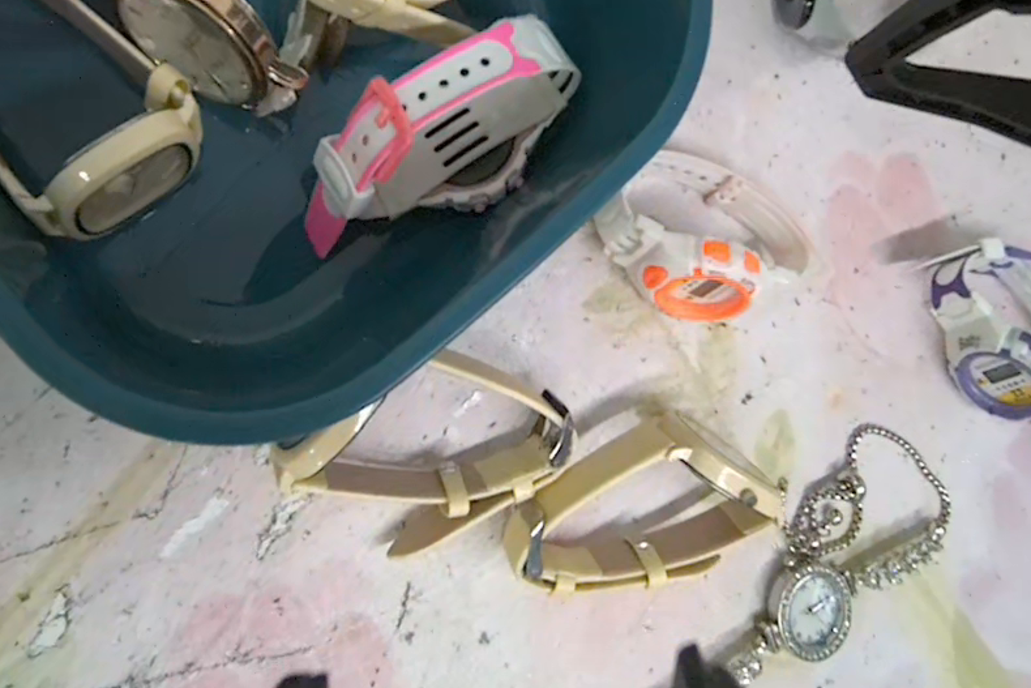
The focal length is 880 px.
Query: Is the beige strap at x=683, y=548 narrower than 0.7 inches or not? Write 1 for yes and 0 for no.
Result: 0
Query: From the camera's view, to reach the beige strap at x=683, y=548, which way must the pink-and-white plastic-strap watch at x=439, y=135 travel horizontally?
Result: Right
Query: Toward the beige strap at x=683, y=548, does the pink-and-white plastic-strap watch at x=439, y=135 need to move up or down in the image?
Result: Down
